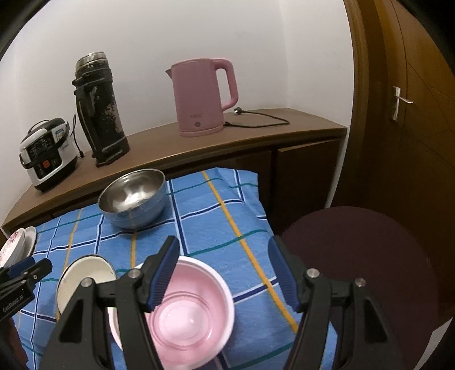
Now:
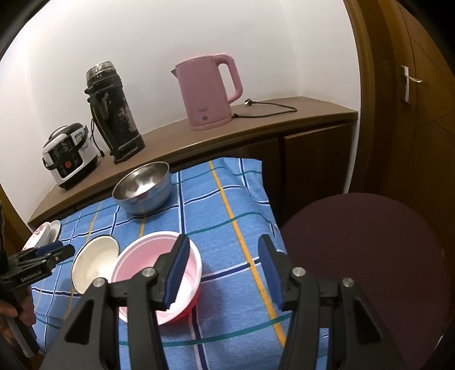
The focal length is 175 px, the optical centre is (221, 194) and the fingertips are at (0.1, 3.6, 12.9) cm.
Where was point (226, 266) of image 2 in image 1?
[241, 290]
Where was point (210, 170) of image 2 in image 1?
[206, 182]
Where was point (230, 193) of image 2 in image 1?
[232, 208]
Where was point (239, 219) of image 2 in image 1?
[247, 237]
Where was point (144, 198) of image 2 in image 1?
[137, 211]
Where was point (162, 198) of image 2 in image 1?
[157, 211]
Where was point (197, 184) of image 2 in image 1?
[193, 196]
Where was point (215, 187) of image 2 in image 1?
[214, 201]
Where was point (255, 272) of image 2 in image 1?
[273, 293]
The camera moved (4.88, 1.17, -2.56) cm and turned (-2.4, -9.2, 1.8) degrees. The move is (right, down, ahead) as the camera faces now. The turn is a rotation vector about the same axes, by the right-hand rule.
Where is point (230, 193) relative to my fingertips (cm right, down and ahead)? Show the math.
Same point in image 1: (232, 208)
Lens distortion: small
Corrected for the turn = (232, 208) rotated by (2.4, 9.2, -1.8) degrees = (261, 200)
Disparity in x = 261 - 230 = 31 px
Pixels from centre = 261 - 221 = 40 px
Depth = (focal length * move right - pixels from centre * move ahead) / disparity = (175 * 4.88 - 40 * (-2.56)) / 31 = (854 - (-102.4)) / 31 = 956.4 / 31 = 30.9 cm
Right of the camera = (x - centre x) * depth / focal length = (230 - 221) * 30.9 / 175 = 1.6 cm
Down from the camera = (y - centre y) * depth / focal length = (193 - 194) * 30.9 / 175 = -0.2 cm
From the fingertips = (right, down, depth) - fingertips = (1.6, -0.2, 30.9) - (0.1, 3.6, 12.9) = (1.5, -3.8, 18.0) cm
Is that point where the fingertips would close? no
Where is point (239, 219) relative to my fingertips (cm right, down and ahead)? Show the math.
Same point in image 1: (247, 237)
Lens distortion: small
Corrected for the turn = (247, 237) rotated by (2.4, 9.2, -1.8) degrees = (278, 229)
Disparity in x = 278 - 239 = 39 px
Pixels from centre = 278 - 221 = 57 px
Depth = (focal length * move right - pixels from centre * move ahead) / disparity = (175 * 4.88 - 57 * (-2.56)) / 39 = (854 - (-145.92)) / 39 = 999.92 / 39 = 25.6 cm
Right of the camera = (x - centre x) * depth / focal length = (239 - 221) * 25.6 / 175 = 2.6 cm
Down from the camera = (y - centre y) * depth / focal length = (219 - 194) * 25.6 / 175 = 3.7 cm
From the fingertips = (right, down, depth) - fingertips = (2.6, 3.7, 25.6) - (0.1, 3.6, 12.9) = (2.5, 0.1, 12.7) cm
Is that point where the fingertips would close? no
